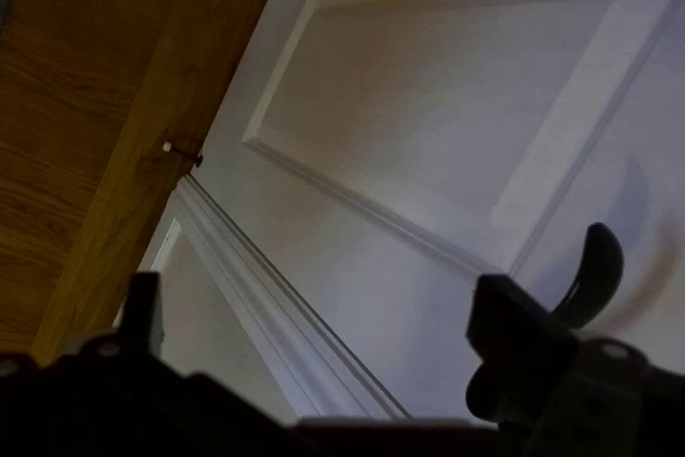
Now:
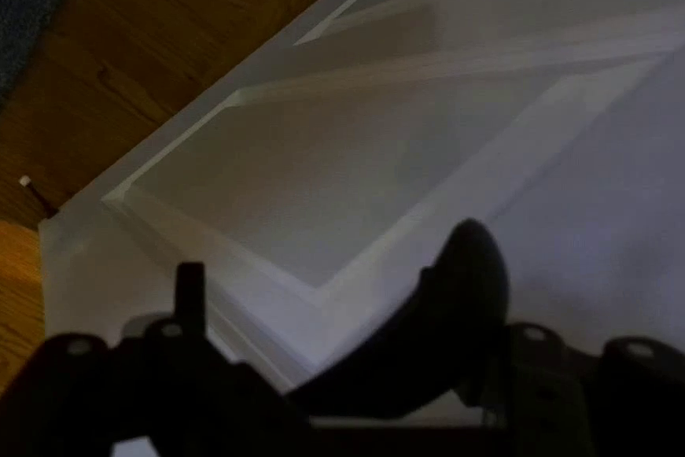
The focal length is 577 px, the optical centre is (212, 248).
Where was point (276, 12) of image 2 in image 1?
out of view
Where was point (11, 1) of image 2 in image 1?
out of view
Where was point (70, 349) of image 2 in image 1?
on the gripper
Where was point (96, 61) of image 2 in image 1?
out of view
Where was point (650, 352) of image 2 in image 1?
on the gripper
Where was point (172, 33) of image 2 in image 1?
out of view
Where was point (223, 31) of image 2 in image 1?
out of view
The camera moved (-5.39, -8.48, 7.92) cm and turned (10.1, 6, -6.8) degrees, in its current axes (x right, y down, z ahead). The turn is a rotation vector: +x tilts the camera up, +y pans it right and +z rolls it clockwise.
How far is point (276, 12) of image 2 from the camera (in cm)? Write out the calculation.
Same point in image 1: out of view, so can't triangulate
Estimated depth ≈ 106.2 cm
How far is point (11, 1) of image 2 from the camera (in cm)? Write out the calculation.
Same point in image 1: out of view, so can't triangulate
Estimated depth ≈ 91.2 cm
